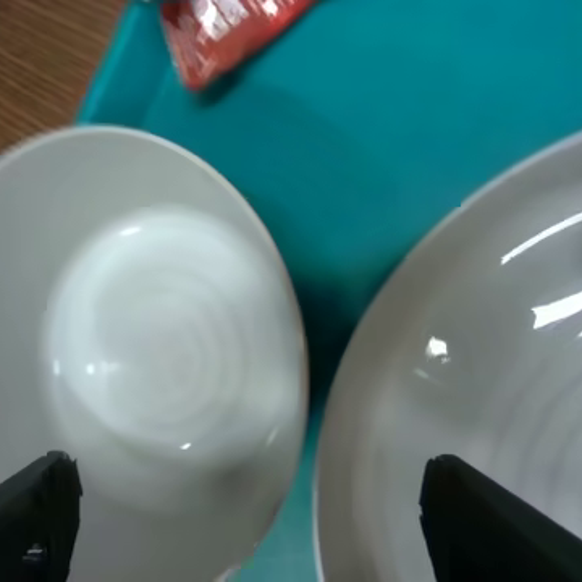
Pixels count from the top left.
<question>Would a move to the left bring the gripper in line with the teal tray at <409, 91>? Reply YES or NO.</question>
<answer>NO.</answer>
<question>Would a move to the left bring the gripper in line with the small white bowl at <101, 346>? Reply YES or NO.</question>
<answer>YES.</answer>
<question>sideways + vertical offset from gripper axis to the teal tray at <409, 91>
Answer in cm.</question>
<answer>It's 4.6 centimeters right and 6.0 centimeters up in the gripper's frame.</answer>
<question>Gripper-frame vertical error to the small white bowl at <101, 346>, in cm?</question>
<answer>Go 2.1 centimeters down.</answer>
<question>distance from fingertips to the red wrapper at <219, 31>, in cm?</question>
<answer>Estimated at 12.7 centimeters.</answer>
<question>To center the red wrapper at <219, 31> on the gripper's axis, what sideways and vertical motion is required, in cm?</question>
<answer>Shift 1.0 centimeters left and 7.6 centimeters up.</answer>
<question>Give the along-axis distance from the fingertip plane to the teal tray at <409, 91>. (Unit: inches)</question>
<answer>About 3.5 inches, forward only.</answer>
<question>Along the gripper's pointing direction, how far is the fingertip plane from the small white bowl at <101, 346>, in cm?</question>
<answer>About 8.1 centimeters along the axis.</answer>
